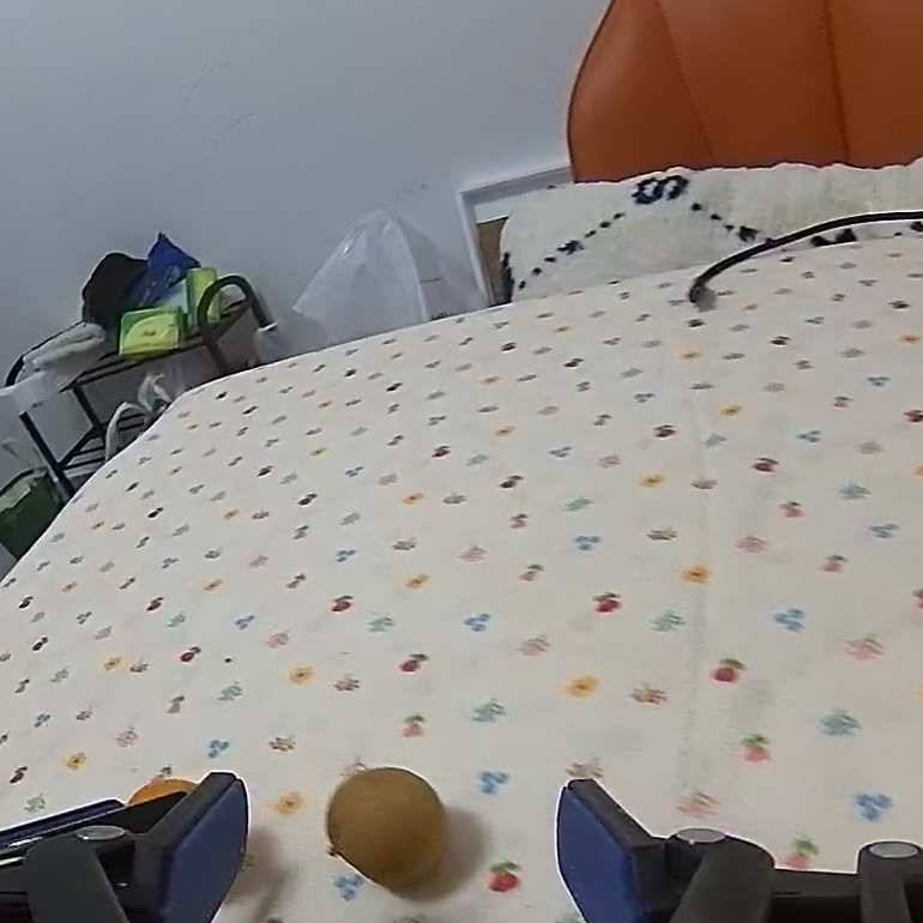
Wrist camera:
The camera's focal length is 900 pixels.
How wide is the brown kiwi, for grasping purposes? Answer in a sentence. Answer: Side to side, the width of the brown kiwi is about 2.8 cm.
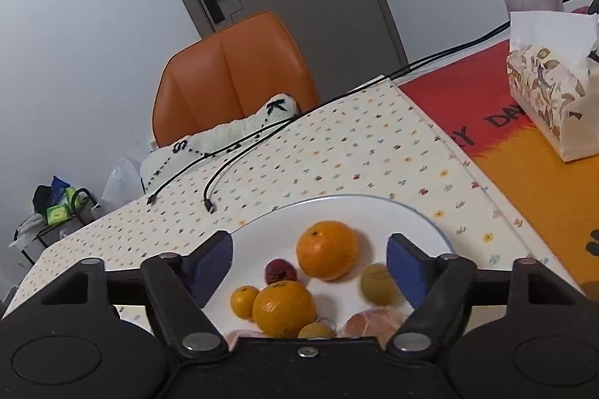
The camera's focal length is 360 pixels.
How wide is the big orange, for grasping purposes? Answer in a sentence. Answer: Side to side, the width of the big orange is about 4.4 cm.
